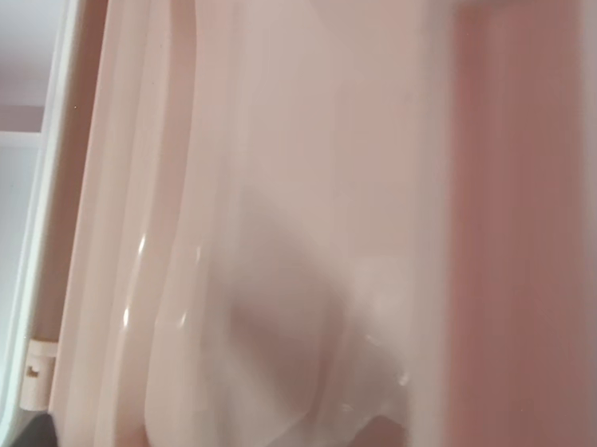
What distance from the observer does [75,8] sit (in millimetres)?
173

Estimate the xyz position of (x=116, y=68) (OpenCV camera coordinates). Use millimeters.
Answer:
(-63, -49, 171)

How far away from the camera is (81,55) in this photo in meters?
0.175

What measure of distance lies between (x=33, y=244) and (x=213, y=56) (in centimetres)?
8.2

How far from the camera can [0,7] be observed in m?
0.209

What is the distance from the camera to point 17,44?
0.673ft

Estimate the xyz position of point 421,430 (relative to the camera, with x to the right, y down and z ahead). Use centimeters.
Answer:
(1.2, 2.0, 6.5)

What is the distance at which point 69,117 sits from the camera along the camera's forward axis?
173mm

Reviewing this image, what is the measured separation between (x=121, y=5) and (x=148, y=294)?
0.300 feet

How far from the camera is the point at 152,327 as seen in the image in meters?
0.163

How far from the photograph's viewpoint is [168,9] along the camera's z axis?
0.532ft

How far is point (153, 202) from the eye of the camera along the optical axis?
0.161m

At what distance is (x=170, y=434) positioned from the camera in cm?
15.4

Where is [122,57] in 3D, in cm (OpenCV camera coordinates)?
(-6.0, -5.3, 17.0)

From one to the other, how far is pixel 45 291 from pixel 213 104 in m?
0.081
